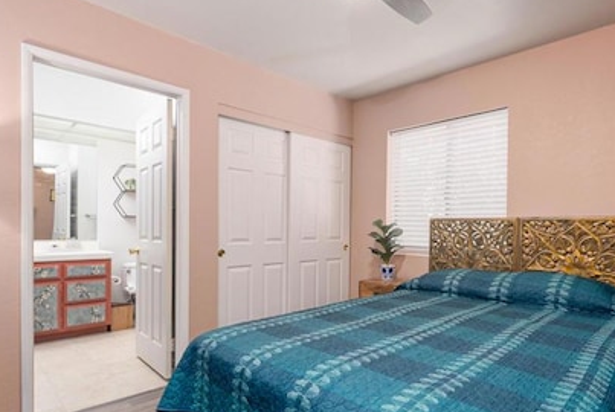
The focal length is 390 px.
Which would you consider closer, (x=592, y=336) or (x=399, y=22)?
(x=592, y=336)

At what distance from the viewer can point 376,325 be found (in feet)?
5.93

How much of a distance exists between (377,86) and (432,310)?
7.71 ft

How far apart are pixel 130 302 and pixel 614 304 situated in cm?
461

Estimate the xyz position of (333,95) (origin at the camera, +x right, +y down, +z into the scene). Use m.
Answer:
(0.29, -1.09, 4.02)

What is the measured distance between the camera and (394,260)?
3748 millimetres

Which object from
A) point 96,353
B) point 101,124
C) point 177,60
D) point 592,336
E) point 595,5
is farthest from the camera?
point 101,124

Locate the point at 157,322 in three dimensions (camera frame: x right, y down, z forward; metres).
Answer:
(-1.15, 0.92, 3.14)

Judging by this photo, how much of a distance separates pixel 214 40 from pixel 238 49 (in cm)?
20

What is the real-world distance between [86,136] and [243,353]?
170 inches

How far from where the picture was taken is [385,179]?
3844mm

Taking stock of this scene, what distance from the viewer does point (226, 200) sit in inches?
128

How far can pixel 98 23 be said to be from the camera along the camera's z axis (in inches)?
104

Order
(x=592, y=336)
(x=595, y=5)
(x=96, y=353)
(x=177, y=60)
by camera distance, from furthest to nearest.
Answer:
(x=96, y=353) > (x=177, y=60) > (x=595, y=5) > (x=592, y=336)

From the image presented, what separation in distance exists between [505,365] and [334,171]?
291 centimetres

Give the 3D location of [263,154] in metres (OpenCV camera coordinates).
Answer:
(-0.36, -0.43, 3.51)

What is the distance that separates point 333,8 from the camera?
2.52 m

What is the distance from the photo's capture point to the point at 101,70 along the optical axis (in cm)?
263

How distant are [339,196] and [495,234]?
163cm

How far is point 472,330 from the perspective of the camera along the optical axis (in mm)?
1728

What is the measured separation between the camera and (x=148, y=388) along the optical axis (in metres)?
2.85

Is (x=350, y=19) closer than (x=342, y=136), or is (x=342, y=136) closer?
(x=350, y=19)
